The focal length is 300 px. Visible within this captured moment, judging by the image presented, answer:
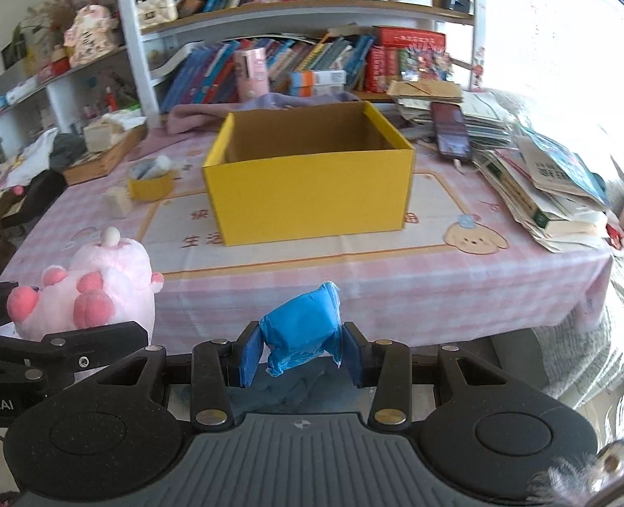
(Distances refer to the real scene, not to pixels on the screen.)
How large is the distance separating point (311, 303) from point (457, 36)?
1134 mm

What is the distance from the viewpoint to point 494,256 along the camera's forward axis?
0.355 meters

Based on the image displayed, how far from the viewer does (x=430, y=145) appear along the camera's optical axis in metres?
0.591

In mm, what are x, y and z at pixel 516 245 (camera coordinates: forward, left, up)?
(369, -298, 13)

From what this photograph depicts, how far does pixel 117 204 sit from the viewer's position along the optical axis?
0.435 metres

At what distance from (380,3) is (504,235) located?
636 mm

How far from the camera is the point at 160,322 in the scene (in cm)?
37.0

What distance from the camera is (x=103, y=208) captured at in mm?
493

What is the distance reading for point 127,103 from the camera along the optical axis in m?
0.812

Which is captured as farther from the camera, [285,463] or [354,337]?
[354,337]

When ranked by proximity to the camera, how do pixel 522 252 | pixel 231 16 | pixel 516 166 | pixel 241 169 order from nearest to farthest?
pixel 241 169
pixel 522 252
pixel 516 166
pixel 231 16

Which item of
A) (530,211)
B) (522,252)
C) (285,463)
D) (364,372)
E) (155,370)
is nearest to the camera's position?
(285,463)

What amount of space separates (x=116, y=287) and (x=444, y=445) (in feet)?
0.487

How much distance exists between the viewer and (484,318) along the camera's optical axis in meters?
0.405

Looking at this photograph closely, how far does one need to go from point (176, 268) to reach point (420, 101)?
60.0 cm

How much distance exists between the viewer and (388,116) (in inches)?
27.83

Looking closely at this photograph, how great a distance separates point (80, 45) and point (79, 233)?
0.593m

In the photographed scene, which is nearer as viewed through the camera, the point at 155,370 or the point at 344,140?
the point at 155,370

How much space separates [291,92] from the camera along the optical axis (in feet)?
2.459

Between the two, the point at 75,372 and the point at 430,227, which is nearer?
the point at 75,372

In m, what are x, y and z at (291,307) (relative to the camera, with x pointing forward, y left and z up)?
(0.137, 0.009, -0.025)

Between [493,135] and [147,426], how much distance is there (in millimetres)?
765

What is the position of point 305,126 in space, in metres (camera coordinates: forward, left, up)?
(0.489, 0.010, 0.218)
